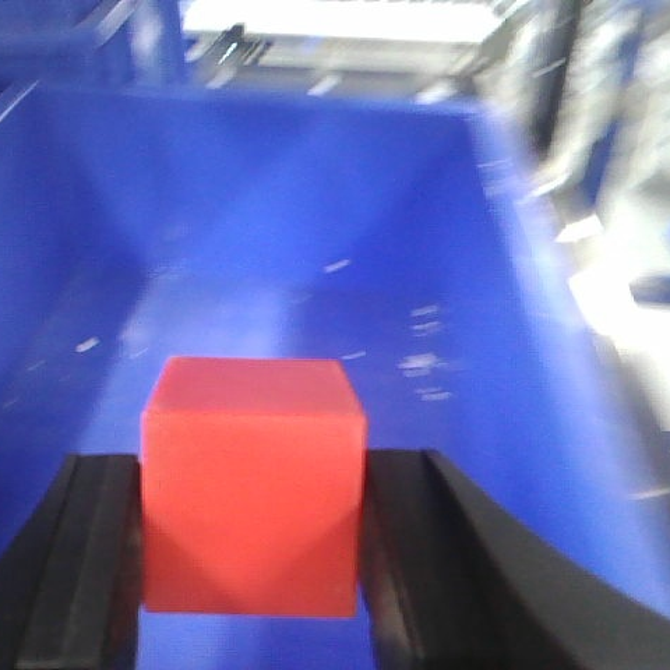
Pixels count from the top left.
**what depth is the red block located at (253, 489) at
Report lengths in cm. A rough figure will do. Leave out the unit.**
11

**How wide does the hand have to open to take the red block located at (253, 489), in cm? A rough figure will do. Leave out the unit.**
3

